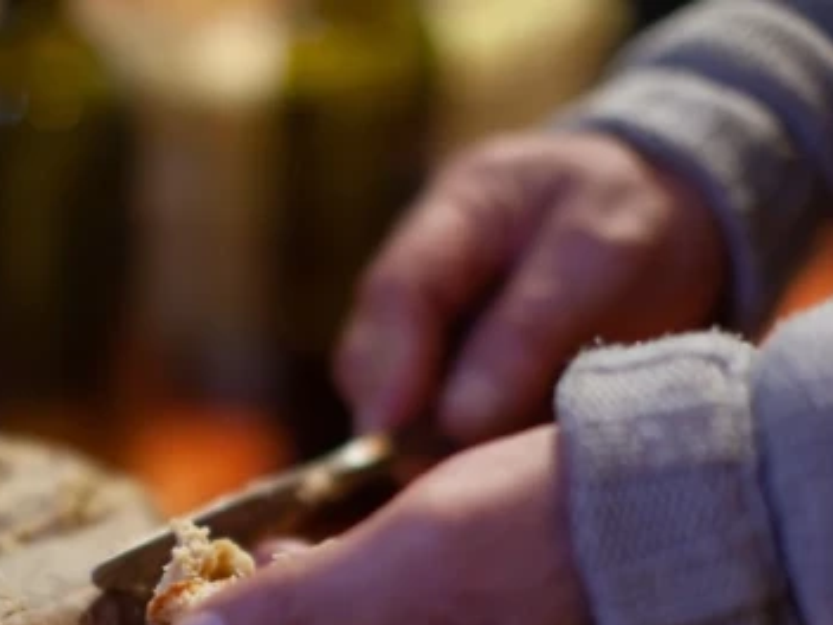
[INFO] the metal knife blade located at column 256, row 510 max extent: 9 cm.
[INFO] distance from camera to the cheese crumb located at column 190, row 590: 63 cm.
